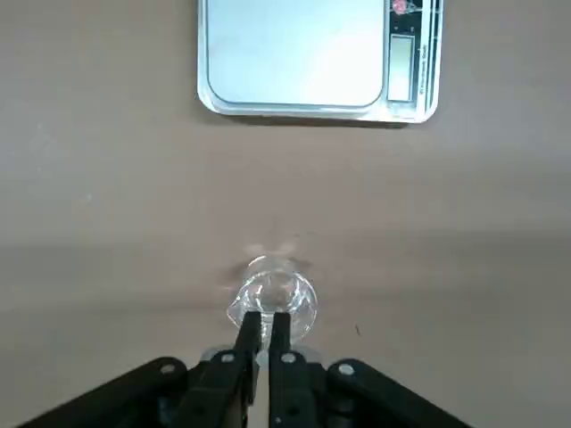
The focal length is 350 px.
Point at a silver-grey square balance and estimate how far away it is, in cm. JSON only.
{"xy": [359, 60], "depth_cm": 27.3}
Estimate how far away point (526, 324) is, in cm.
34.9
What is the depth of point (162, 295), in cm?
30.8
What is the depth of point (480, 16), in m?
0.316
